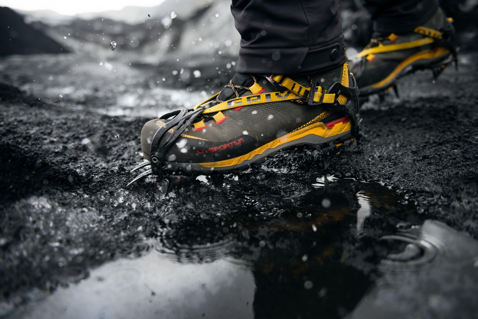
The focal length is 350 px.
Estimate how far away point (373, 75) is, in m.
0.677
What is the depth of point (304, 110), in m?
0.493
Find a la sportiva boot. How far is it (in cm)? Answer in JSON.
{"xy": [254, 122], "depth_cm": 47.7}
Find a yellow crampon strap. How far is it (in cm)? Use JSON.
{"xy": [269, 97], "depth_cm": 48.0}
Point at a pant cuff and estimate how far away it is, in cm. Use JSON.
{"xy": [292, 59], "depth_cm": 45.9}
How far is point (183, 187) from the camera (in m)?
0.480
